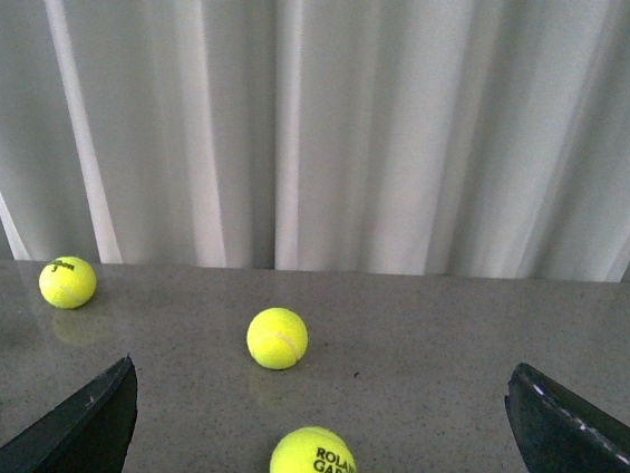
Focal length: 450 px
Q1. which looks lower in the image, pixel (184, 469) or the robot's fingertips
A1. pixel (184, 469)

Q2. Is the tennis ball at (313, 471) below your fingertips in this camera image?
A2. yes

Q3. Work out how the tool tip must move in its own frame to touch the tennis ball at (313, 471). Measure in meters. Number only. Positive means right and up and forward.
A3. 0.018, -0.221, 0.134

